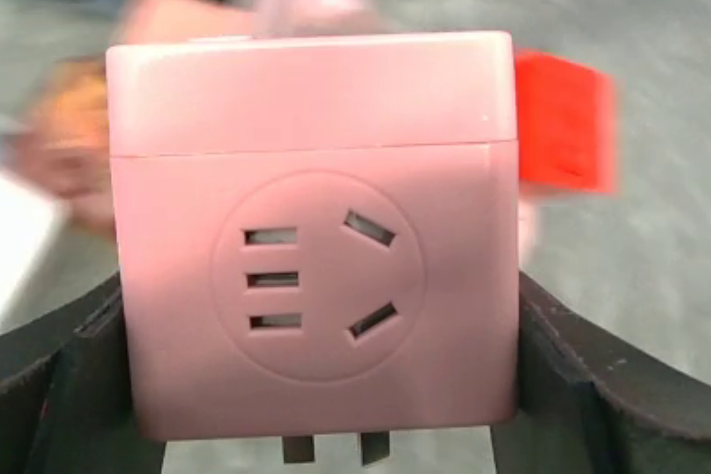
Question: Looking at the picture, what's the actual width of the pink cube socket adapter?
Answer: approximately 5.8 centimetres

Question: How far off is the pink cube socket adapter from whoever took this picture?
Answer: approximately 10.2 centimetres

